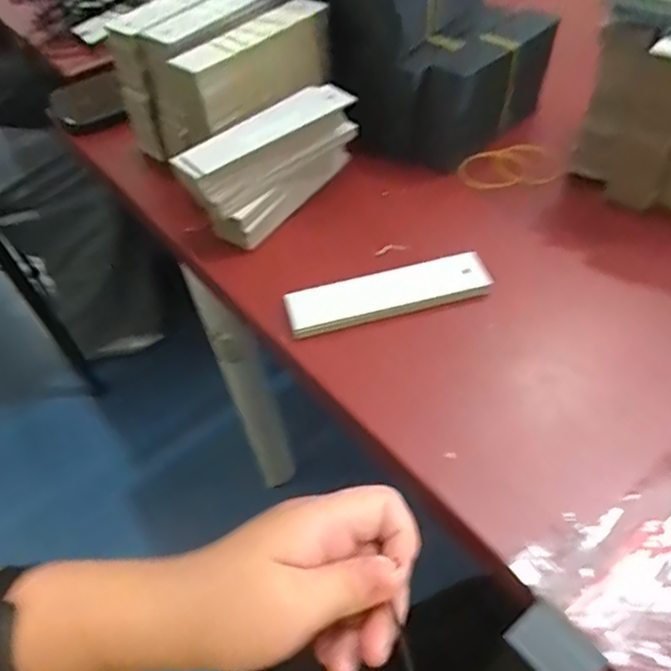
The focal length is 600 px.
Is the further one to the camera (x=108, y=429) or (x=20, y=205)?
(x=108, y=429)

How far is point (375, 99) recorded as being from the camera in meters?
0.476

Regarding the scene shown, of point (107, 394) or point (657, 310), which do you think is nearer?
point (657, 310)

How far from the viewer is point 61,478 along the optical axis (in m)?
1.444

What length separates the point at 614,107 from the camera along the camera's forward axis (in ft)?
1.330

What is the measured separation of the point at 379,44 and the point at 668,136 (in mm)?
213

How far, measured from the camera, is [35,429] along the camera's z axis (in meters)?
1.404

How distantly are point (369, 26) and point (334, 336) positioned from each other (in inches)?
9.68

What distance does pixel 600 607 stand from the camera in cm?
25.6

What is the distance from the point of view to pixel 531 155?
0.480 m

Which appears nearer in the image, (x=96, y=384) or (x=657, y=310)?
(x=657, y=310)

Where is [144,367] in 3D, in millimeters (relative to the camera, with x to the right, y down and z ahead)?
(-470, 79, 1481)

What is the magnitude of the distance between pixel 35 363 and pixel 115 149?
3.552 ft

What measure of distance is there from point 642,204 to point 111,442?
4.438 feet

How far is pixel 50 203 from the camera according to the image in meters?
1.037

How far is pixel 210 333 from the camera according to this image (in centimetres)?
83.2

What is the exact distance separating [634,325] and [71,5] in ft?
2.242

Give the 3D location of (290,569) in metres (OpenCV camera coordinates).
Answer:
(-0.019, 0.096, 0.248)

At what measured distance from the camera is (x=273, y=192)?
43.0cm

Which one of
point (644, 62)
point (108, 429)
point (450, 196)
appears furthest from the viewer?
point (108, 429)

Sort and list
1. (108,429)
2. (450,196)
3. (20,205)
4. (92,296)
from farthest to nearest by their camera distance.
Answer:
(108,429)
(92,296)
(20,205)
(450,196)

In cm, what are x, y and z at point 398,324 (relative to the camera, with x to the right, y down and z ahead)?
(4.0, -0.7, 38.1)

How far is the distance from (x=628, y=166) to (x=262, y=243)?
0.264 m
